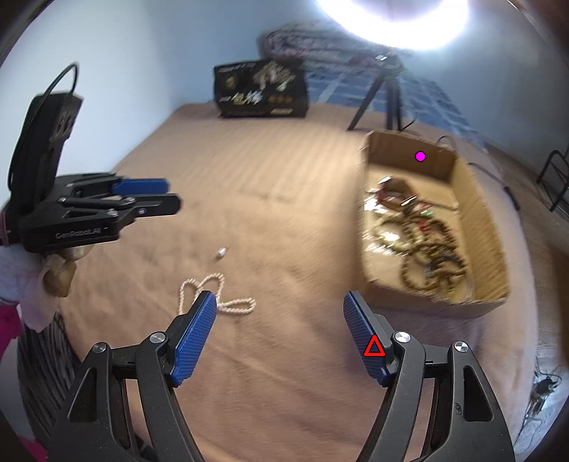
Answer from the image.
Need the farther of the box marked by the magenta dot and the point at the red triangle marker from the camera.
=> The box marked by the magenta dot
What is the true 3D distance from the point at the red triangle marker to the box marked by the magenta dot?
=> Approximately 34.1 cm
